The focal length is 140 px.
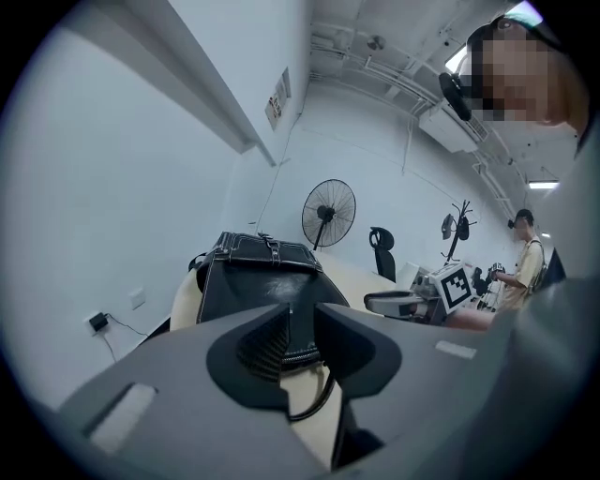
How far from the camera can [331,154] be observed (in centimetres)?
164.8

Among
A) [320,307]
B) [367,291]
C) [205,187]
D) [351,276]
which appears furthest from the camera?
[205,187]

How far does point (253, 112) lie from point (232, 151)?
1.096 feet

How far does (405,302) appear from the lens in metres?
0.194

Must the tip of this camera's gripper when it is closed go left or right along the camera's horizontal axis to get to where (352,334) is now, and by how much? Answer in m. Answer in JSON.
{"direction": "right", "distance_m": 0.019}

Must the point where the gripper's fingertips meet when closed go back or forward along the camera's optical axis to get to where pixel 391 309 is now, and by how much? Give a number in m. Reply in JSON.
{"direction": "forward", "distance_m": 0.097}

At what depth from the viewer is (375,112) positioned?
1.529 m

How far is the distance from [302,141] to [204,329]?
6.598ft

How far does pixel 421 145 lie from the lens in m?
1.593

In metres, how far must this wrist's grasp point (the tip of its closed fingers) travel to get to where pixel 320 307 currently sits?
0.013

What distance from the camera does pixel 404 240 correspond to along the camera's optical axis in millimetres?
1824

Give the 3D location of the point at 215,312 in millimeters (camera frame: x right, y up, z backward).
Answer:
(-118, -105, -161)

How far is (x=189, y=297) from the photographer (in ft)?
0.843

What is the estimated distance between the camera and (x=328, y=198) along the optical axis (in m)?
1.485

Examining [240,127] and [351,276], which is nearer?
[351,276]

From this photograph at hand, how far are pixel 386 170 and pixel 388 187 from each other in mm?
239

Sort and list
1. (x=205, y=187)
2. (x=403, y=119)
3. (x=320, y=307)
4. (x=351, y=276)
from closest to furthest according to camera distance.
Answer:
(x=320, y=307) < (x=351, y=276) < (x=205, y=187) < (x=403, y=119)

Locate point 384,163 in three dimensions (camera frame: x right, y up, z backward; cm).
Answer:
(114.8, 99.8, -166.5)

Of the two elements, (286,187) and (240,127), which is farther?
(286,187)

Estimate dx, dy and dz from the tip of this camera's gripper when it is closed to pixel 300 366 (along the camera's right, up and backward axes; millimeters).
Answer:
(-10, -135, -51)

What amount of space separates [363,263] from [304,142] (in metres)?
1.805

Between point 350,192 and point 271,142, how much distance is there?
3.167 feet

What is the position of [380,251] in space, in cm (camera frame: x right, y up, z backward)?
(55.9, -11.4, -93.0)

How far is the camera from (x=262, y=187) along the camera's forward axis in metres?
1.508

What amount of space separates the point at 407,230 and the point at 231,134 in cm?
236.4

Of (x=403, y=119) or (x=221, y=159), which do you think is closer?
(x=221, y=159)

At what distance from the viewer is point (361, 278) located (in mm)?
671
